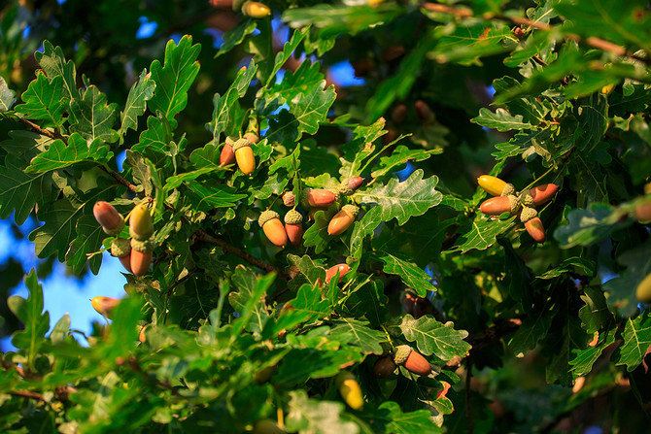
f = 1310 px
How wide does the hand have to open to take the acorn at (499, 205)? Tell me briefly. The physical width of the acorn at (499, 205) comes out to 0.013 metres.
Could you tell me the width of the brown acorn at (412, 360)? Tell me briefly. A grasp on the brown acorn at (412, 360) requires a jaw opening of about 0.016 metres.
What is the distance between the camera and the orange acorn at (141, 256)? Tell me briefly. The distance between the lens and the orange acorn at (141, 256) is 0.976 metres.
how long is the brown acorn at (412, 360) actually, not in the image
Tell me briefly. The real-world length of the brown acorn at (412, 360) comes to approximately 0.031 metres.
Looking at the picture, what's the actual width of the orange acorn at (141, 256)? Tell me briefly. The span of the orange acorn at (141, 256) from edge to edge is 0.015 metres.
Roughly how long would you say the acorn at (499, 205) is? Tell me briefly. At its longest, the acorn at (499, 205) measures roughly 0.032 metres.
